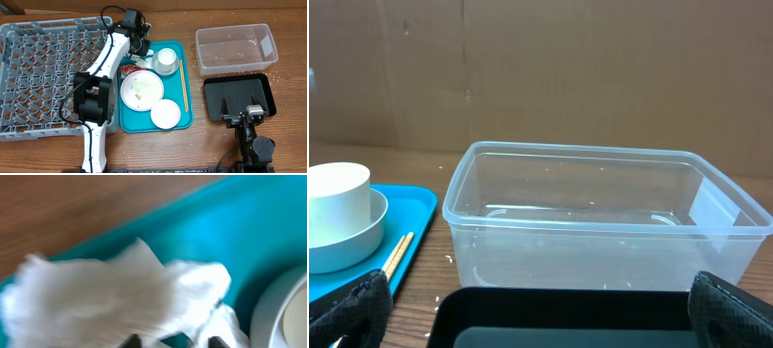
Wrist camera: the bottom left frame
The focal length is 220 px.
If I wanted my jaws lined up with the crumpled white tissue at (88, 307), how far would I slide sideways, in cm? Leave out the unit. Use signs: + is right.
-5.0
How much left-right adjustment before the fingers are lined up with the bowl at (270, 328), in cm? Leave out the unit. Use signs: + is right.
+5.5
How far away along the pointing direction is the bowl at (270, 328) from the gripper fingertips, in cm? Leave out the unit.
2.6
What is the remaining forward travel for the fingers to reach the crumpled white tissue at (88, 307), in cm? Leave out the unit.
3.2
